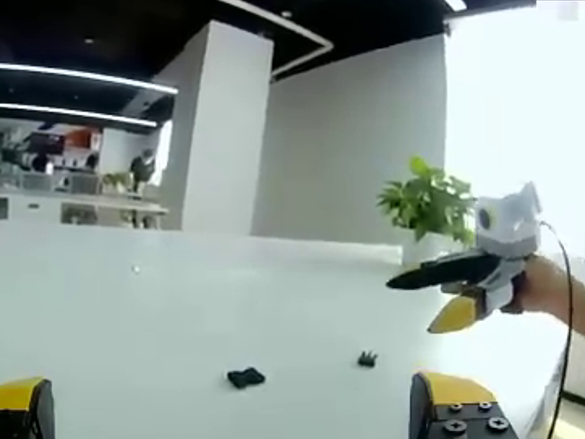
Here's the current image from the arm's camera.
Would the potted plant @ x=428, y=204 be more than 200 cm from the camera in this shot? Format: JSON
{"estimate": false}
Is the white table @ x=94, y=302 further back in the scene than point x=101, y=49? Format: JSON
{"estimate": false}
whats closer to the camera point x=378, y=85 or point x=23, y=89
Format: JSON
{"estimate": "point x=378, y=85"}
Which is closer: point x=287, y=132, point x=367, y=54? Format: JSON
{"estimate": "point x=367, y=54"}
How far into the scene is point x=303, y=28, counting from the camera in cm? Format: JSON
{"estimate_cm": 319}
Tell me the distance from the viewpoint to point x=347, y=55. Answer in cm. Format: JSON
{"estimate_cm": 355}
